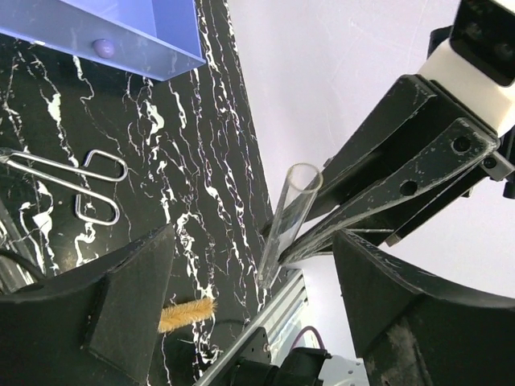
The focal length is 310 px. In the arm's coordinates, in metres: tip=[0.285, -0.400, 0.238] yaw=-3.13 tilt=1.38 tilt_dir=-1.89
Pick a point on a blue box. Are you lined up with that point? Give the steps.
Blue box: pixel (149, 39)
Going straight down, the gripper lands at: (27, 258)
Error right in the picture ~ 0.032 m
Error up in the picture ~ 0.219 m
Picture right, in the arm's axes = (cos(yaw), sin(yaw)) = (cos(-3.13), sin(-3.13)) = (-1.000, -0.012)
Picture up, in the arm's axes = (-sin(yaw), cos(yaw)) = (0.012, -1.000)
Move = error right * picture right + error up * picture up = 0.032 * (-1.000, -0.012) + 0.219 * (0.012, -1.000) = (-0.029, -0.219) m
Goal = tip + move = (0.285, -0.400) + (-0.029, -0.219) = (0.256, -0.619) m
Distance to move = sqrt((-0.029)**2 + (-0.219)**2) = 0.221 m
Lined up (within 0.02 m)? 0.221 >= 0.02, so no
